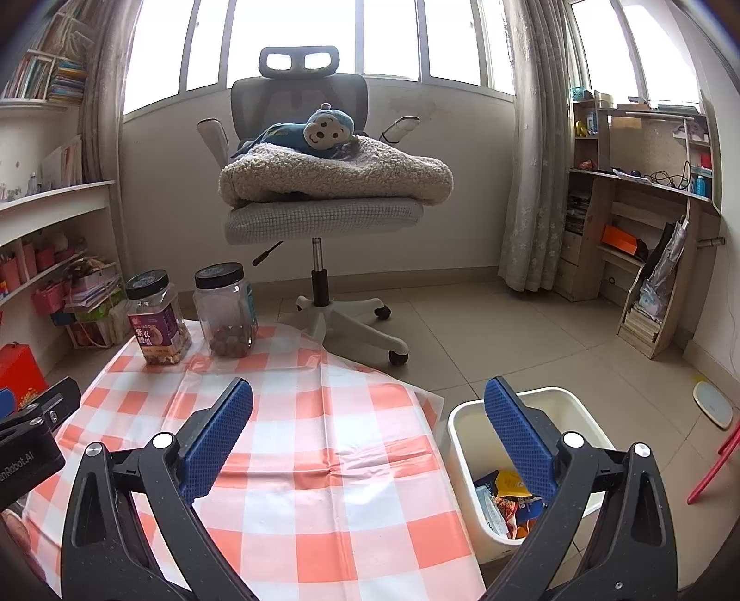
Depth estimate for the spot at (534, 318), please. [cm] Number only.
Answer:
114.5
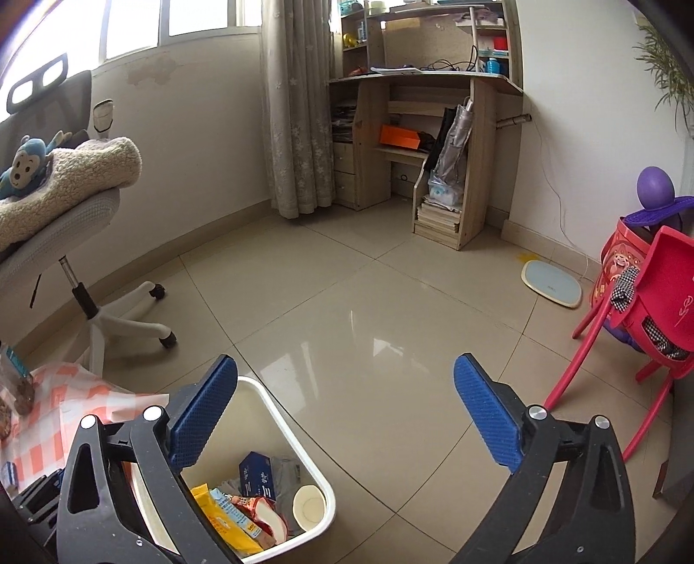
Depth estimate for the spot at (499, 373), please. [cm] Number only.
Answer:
57.4
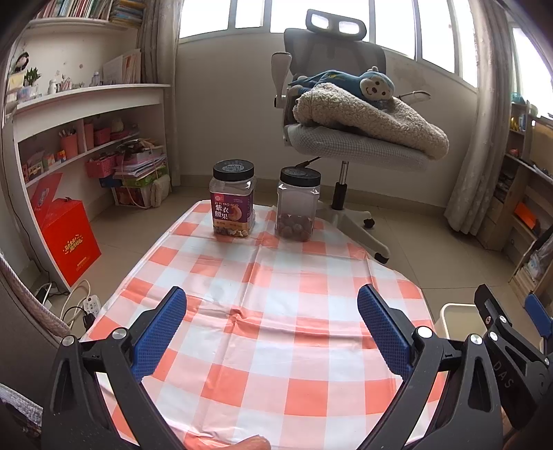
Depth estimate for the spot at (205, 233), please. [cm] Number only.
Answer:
52.6
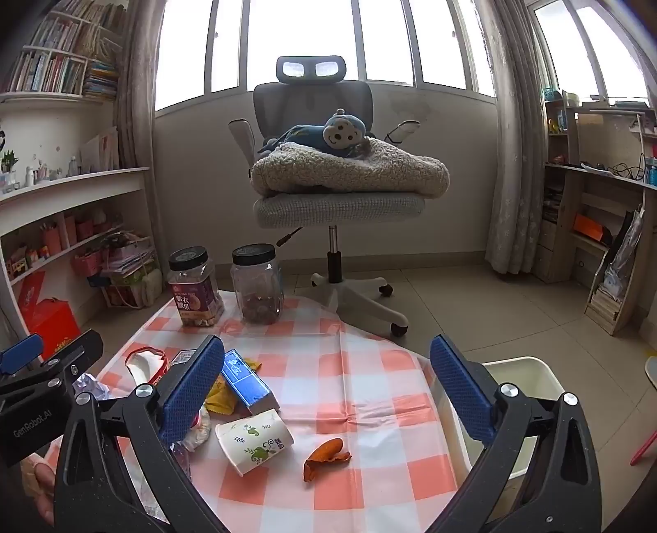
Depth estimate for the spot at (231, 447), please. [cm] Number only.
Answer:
21.4
